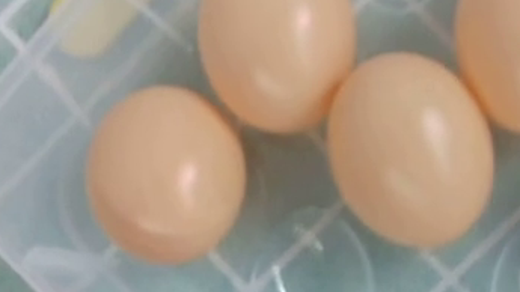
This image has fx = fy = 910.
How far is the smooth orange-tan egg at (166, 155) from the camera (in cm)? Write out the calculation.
Real span ≈ 4.9 cm
Opposite edges: (166, 88), (166, 262)
Span in the image = 262 − 88 = 174 px
Depth = focal length × real span ÷ span in the image = 910 × 4.9 ÷ 174 = 25.6 cm
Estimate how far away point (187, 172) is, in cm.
24.5
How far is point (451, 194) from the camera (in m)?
0.23
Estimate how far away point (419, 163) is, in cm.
23.2
